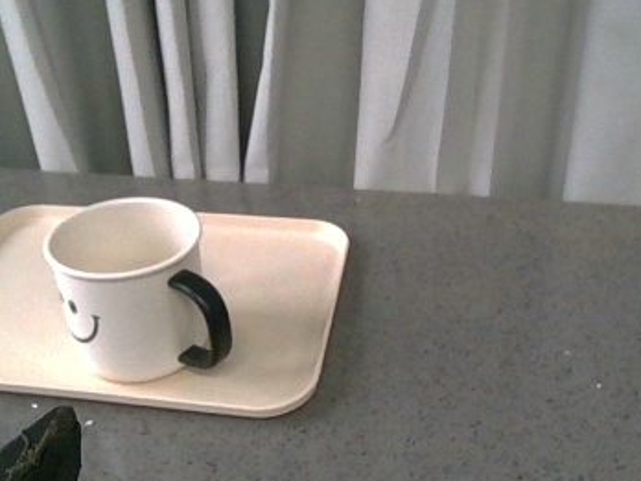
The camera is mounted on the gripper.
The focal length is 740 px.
Estimate the distance between the camera and the mug.
~417 millimetres

Left or right of the claw is the mug?
left

